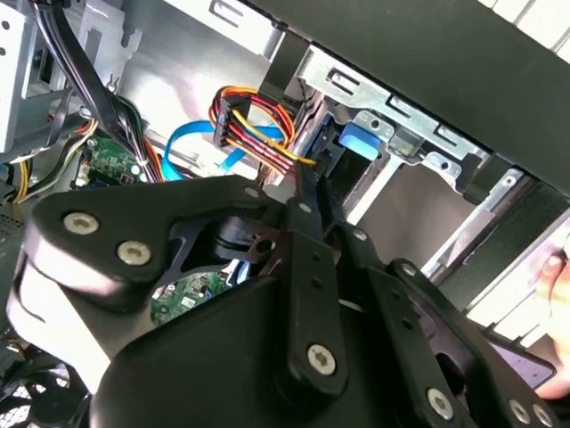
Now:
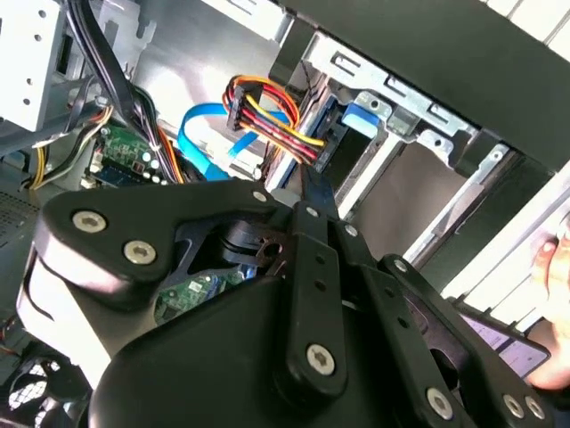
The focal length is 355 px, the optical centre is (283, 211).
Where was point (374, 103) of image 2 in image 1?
[375, 123]
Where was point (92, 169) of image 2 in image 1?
[78, 183]
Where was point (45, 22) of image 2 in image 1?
[10, 34]
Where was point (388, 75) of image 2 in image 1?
[391, 94]
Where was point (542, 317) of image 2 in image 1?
[546, 334]
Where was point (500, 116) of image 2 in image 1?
[514, 139]
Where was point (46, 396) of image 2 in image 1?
[30, 421]
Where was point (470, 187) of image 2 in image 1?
[480, 215]
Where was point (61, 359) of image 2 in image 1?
[48, 379]
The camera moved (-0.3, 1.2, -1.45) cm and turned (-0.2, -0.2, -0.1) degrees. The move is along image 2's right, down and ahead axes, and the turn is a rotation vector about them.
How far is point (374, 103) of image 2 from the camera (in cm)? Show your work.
In image 1: (375, 123)
Lens distortion: small
Corrected for the turn = (375, 123) rotated by (0.2, 0.2, 0.1) degrees = (377, 122)
Disparity in y = 122 - 103 = 19 px
Pixels from centre = 122 - 211 = -89 px
Depth = (focal length · move down - pixels from centre · move ahead) / disparity = (355 · 1.2 - (-89) · (-1.45)) / 19 = (426 - 129.05) / 19 = 296.95 / 19 = 15.6 cm
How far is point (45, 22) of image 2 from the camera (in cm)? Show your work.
In image 1: (10, 34)
Lens distortion: small
Corrected for the turn = (10, 34) rotated by (0.2, 0.2, 0.1) degrees = (12, 32)
Disparity in x = 12 - 45 = -33 px
Pixels from centre = 12 - 283 = -271 px
Depth = (focal length · move right - pixels from centre · move ahead) / disparity = (355 · (-0.3) - (-271) · (-1.45)) / (-33) = (-106.5 - 392.95) / (-33) = -499.45 / (-33) = 15.1 cm
